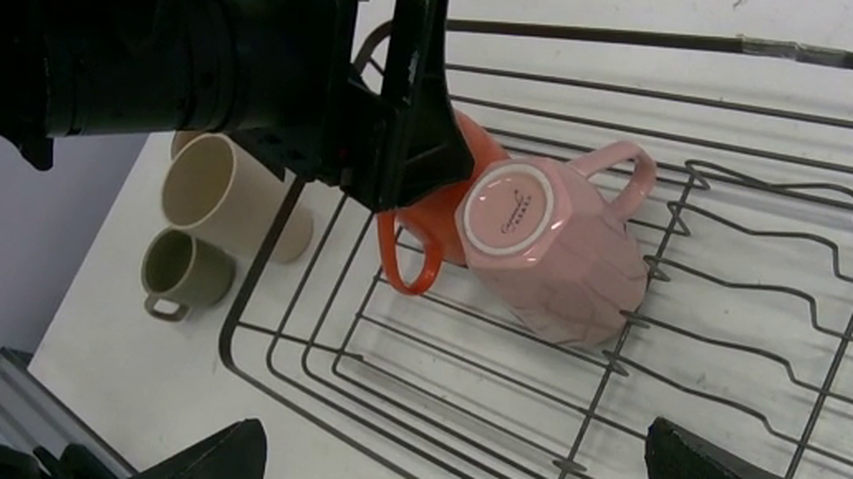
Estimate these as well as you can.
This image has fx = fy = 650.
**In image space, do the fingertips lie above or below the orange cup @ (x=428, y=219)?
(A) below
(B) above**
(A) below

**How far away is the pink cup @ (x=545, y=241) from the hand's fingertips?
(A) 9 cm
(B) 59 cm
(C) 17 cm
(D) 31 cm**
(C) 17 cm

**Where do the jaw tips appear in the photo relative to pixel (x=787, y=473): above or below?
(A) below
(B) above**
(B) above

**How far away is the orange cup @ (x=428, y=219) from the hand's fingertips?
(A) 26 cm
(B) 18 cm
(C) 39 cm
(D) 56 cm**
(A) 26 cm

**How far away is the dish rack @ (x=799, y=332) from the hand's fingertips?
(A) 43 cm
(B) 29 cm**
(B) 29 cm

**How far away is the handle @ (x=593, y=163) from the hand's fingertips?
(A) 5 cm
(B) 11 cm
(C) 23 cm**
(C) 23 cm

